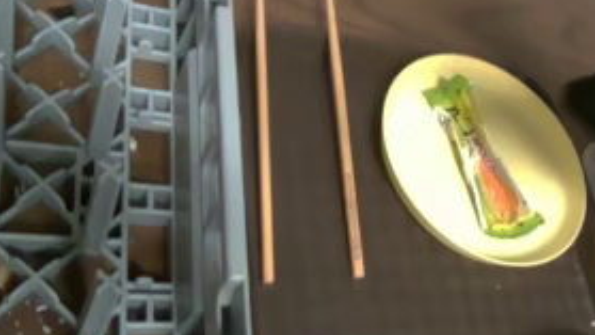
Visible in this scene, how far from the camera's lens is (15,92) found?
42.0 centimetres

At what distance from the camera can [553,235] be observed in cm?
51.6

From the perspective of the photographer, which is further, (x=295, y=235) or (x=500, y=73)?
(x=500, y=73)

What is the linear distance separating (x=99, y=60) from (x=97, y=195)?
10.9 centimetres

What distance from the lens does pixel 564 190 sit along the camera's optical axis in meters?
0.542

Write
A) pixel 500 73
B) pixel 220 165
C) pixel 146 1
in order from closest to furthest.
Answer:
pixel 220 165, pixel 146 1, pixel 500 73

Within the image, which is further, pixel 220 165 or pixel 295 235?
pixel 295 235

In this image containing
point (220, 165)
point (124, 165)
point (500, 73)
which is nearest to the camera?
point (220, 165)

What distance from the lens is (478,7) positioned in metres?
0.640

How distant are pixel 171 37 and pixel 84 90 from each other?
7.2 cm

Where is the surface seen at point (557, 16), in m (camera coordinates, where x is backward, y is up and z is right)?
(-0.682, 0.154, 0.264)

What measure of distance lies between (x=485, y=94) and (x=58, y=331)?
1.217ft

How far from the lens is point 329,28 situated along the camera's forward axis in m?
0.543

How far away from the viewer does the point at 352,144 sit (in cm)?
50.2

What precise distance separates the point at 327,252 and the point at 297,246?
2.1 centimetres

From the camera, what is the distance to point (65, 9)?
46.2 centimetres

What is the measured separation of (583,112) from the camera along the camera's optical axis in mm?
375

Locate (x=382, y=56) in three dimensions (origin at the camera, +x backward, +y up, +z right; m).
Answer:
(-0.557, 0.088, 0.070)

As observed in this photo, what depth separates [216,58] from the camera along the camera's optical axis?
37.6 cm

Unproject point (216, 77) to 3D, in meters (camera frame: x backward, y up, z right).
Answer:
(-0.371, 0.046, -0.040)

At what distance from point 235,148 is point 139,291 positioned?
10.0 cm

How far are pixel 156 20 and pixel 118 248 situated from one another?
168 millimetres
